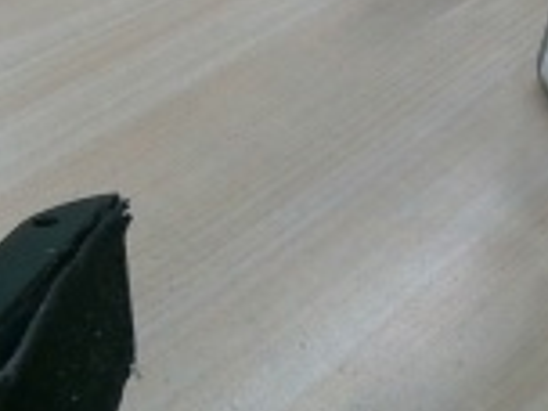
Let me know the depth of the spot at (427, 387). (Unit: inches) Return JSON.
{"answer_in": 6}
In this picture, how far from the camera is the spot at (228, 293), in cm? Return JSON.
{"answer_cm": 17}
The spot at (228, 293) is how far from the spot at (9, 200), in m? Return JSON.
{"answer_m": 0.06}
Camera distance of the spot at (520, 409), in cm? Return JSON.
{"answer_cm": 15}
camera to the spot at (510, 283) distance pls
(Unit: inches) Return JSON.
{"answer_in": 6}
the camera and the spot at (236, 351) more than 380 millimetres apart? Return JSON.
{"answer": false}
